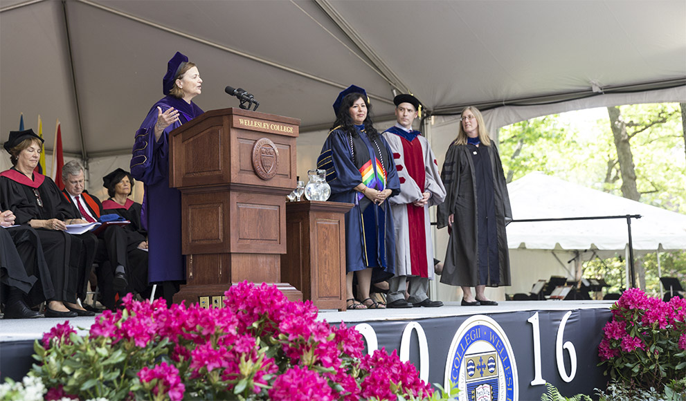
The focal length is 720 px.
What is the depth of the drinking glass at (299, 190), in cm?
454.3
